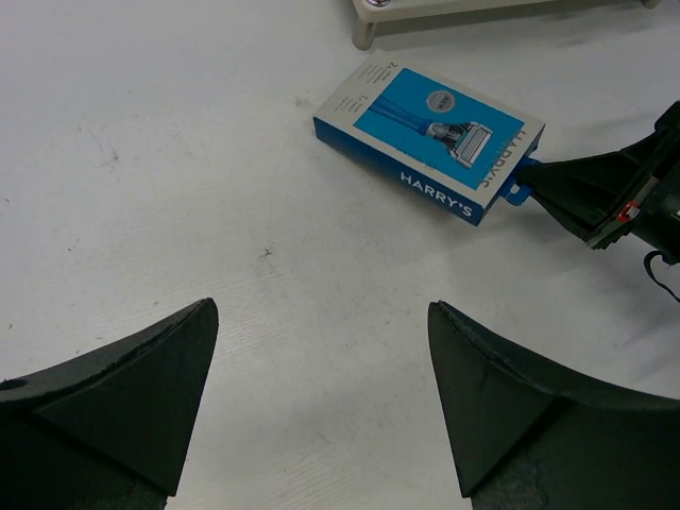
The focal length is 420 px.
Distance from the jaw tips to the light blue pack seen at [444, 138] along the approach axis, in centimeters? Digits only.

25.3

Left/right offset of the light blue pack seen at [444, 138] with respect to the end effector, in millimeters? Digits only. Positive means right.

100

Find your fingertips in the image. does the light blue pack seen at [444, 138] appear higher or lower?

higher

